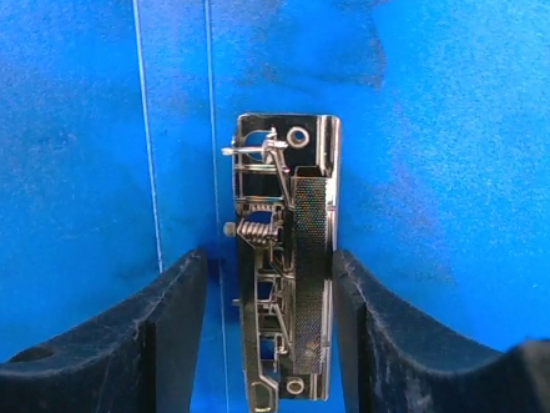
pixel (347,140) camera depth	0.140 meters
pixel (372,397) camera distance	0.063 meters
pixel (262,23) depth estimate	0.129 meters
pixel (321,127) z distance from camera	0.134 meters
